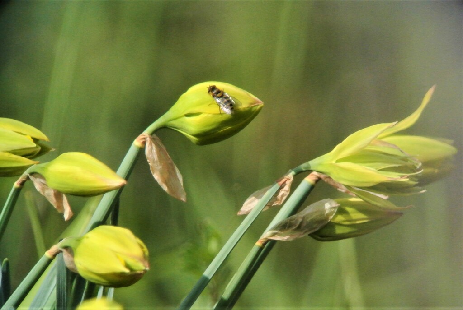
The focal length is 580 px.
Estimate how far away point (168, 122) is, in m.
0.20
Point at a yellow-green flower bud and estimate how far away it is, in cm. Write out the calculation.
Position in the image: (365, 159)
Endpoints: (301, 165), (418, 161)
Size in the image = √((418 - 301)² + (165 - 161)²) = 117 px
Real size ≈ 3.9 cm
Depth = focal length × real size / size in the image = 580 × 3.9 / 117 = 19.3 cm
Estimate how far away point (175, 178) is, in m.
0.20
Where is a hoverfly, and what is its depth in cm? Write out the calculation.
Position in the image: (222, 99)
Endpoints: (210, 85), (234, 112)
Size in the image = √((234 - 210)² + (112 - 85)²) = 36 px
Real size ≈ 1.2 cm
Depth = focal length × real size / size in the image = 580 × 1.2 / 36 = 19.3 cm
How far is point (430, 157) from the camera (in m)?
0.20
